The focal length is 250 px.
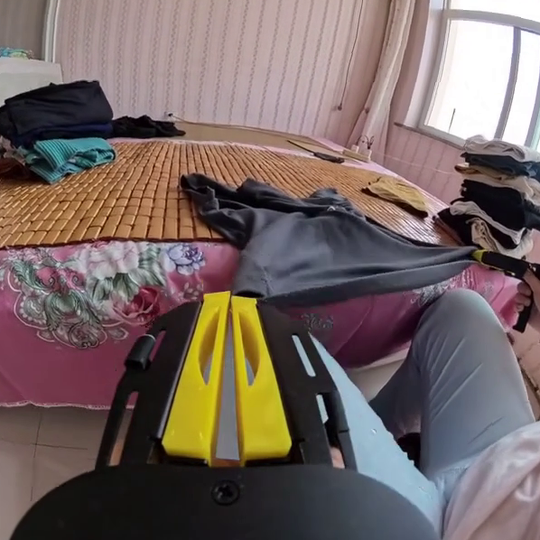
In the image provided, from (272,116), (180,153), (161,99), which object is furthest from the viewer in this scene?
(272,116)

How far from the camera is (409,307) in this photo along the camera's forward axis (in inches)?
18.22

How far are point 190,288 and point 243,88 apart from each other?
2085 millimetres

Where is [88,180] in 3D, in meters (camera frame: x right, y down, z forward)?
(-0.421, -0.226, 0.486)

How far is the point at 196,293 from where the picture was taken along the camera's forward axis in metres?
0.30

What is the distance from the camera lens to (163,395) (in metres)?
0.07

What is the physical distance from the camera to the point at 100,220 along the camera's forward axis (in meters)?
0.34

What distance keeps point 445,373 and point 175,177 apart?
71.1cm

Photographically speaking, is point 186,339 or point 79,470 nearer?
point 186,339

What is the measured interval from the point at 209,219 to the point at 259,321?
31.7 centimetres

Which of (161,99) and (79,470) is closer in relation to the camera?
(79,470)

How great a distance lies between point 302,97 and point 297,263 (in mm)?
2189

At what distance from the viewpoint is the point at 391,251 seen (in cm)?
42.2

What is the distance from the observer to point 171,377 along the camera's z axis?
0.07 meters

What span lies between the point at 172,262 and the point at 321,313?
224mm

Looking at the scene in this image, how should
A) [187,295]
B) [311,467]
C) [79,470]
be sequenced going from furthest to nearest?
1. [79,470]
2. [187,295]
3. [311,467]

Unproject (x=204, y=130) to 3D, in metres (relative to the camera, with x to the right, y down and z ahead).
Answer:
(-0.386, -0.889, 1.442)

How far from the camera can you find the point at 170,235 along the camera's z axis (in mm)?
348

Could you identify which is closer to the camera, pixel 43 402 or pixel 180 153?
pixel 43 402

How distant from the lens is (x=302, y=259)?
35.3 centimetres

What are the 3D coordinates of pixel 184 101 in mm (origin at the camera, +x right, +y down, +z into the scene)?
(-619, -1339, 1683)

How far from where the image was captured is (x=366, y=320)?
1.417 ft

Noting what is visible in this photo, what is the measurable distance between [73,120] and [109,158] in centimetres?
15.9
